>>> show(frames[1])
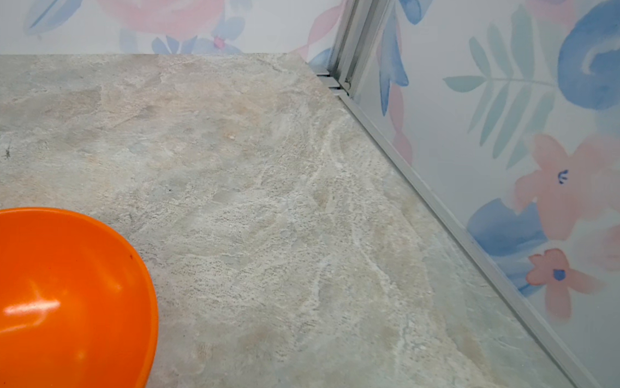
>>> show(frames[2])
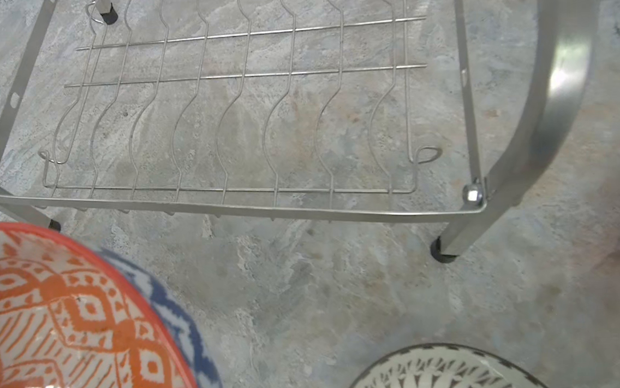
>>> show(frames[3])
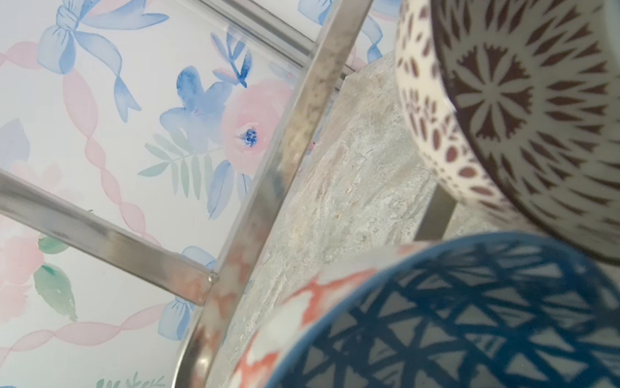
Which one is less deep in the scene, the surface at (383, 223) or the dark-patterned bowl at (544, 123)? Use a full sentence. Of the surface at (383, 223) and the dark-patterned bowl at (544, 123), the one in front from the camera's view is the dark-patterned bowl at (544, 123).
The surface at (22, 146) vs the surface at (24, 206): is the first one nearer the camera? no
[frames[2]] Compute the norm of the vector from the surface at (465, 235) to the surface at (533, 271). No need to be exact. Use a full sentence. The distance of the surface at (465, 235) from the surface at (533, 271) is about 7 cm.
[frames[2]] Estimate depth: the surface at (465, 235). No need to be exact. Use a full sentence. Seen from the camera, the surface at (465, 235) lies at a depth of 23 cm.
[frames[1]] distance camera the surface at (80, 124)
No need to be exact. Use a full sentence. The estimated depth of the surface at (80, 124) from the camera is 28 cm.
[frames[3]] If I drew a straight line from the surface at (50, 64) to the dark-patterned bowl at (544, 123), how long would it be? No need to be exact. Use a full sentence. From the surface at (50, 64) to the dark-patterned bowl at (544, 123) it is 55 cm.
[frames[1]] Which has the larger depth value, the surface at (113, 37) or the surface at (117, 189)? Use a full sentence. For the surface at (113, 37) versus the surface at (117, 189), the deeper object is the surface at (113, 37).
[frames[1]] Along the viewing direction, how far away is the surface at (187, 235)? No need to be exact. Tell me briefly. The depth of the surface at (187, 235) is 23 cm.
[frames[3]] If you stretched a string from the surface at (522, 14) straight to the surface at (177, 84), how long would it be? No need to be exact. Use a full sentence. The segment joining the surface at (522, 14) and the surface at (177, 84) has a length of 47 cm.
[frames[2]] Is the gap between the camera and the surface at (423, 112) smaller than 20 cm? no
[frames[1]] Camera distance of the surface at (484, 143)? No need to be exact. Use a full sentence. From the look of it, the surface at (484, 143) is 35 cm from the camera.
